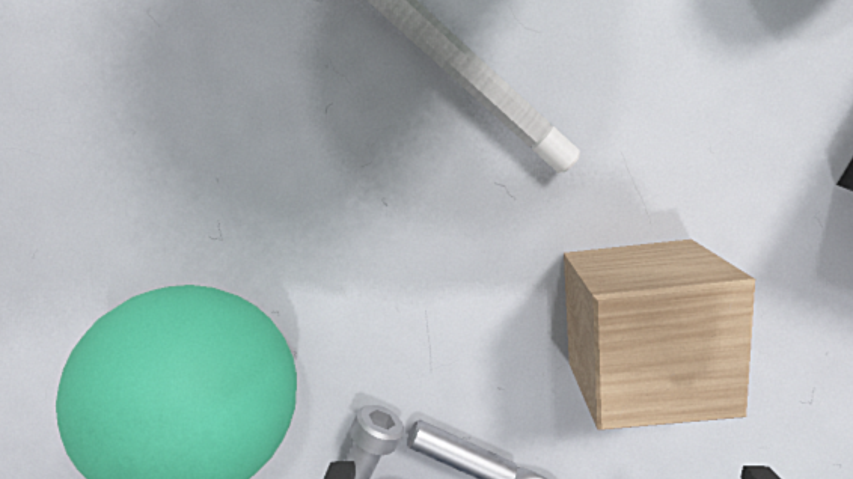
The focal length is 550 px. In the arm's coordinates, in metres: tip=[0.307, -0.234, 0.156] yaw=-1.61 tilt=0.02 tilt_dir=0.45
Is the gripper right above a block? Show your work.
Block: at (659, 333)
Where the gripper would land: (513, 334)
Offset right in the image ≈ 0.034 m
Offset up in the image ≈ 0.021 m
Image right, in the arm's axes = (cos(yaw), sin(yaw)) = (cos(-1.61), sin(-1.61)) = (-0.039, -0.999)
Image up, in the arm's axes = (-sin(yaw), cos(yaw)) = (0.999, -0.039)
Move = offset right × image right + offset up × image up = 0.034 × (-0.039, -0.999) + 0.021 × (0.999, -0.039) = (0.020, -0.035) m
New position = tip + move = (0.307, -0.234) + (0.020, -0.035) = (0.327, -0.269) m
Distance to move = √(0.020² + (-0.035)²) = 0.040 m
Lined up (within 0.02 m)? 0.040 ≥ 0.02, so no
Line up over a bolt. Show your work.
Bolt: at (369, 443)
Where the gripper would land: (513, 334)
Offset right in the image ≈ -0.051 m
Offset up in the image ≈ -0.034 m
Image right, in the arm's axes = (cos(yaw), sin(yaw)) = (cos(-1.61), sin(-1.61)) = (-0.039, -0.999)
Image up, in the arm's axes = (-sin(yaw), cos(yaw)) = (0.999, -0.039)
Move = offset right × image right + offset up × image up = -0.051 × (-0.039, -0.999) + (-0.034) × (0.999, -0.039) = (-0.032, 0.052) m
New position = tip + move = (0.307, -0.234) + (-0.032, 0.052) = (0.275, -0.182) m
Distance to move = √((-0.032)² + 0.052²) = 0.061 m
Lined up before the move (within 0.02 m)? 0.061 ≥ 0.02, so no
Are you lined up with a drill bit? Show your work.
Drill bit: at (510, 476)
Where the gripper would land: (513, 334)
Offset right in the image ≈ 0.000 m
Offset up in the image ≈ -0.054 m
Image right, in the arm's axes = (cos(yaw), sin(yaw)) = (cos(-1.61), sin(-1.61)) = (-0.039, -0.999)
Image up, in the arm's axes = (-sin(yaw), cos(yaw)) = (0.999, -0.039)
Move = offset right × image right + offset up × image up = 0.000 × (-0.039, -0.999) + (-0.054) × (0.999, -0.039) = (-0.054, 0.002) m
New position = tip + move = (0.307, -0.234) + (-0.054, 0.002) = (0.253, -0.232) m
Distance to move = √((-0.054)² + 0.002²) = 0.054 m
Lined up (within 0.02 m)? 0.054 ≥ 0.02, so no
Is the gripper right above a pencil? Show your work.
Pencil: at (428, 33)
Where the gripper would land: (513, 334)
Offset right in the image ≈ -0.031 m
Offset up in the image ≈ 0.100 m
Image right, in the arm's axes = (cos(yaw), sin(yaw)) = (cos(-1.61), sin(-1.61)) = (-0.039, -0.999)
Image up, in the arm's axes = (-sin(yaw), cos(yaw)) = (0.999, -0.039)
Move = offset right × image right + offset up × image up = -0.031 × (-0.039, -0.999) + 0.100 × (0.999, -0.039) = (0.101, 0.027) m
New position = tip + move = (0.307, -0.234) + (0.101, 0.027) = (0.408, -0.207) m
Distance to move = √(0.101² + 0.027²) = 0.105 m
Lined up (within 0.02 m)? 0.105 ≥ 0.02, so no
